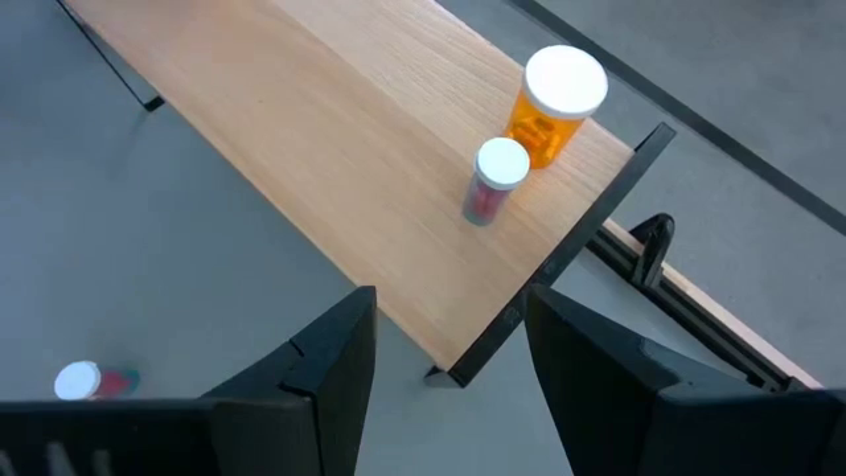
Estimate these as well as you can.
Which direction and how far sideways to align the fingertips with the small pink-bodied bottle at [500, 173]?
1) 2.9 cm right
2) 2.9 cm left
1

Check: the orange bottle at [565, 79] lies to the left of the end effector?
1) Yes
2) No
2

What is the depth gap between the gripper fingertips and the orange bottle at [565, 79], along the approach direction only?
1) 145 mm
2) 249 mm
1

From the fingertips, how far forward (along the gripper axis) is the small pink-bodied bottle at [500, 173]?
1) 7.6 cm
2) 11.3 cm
2

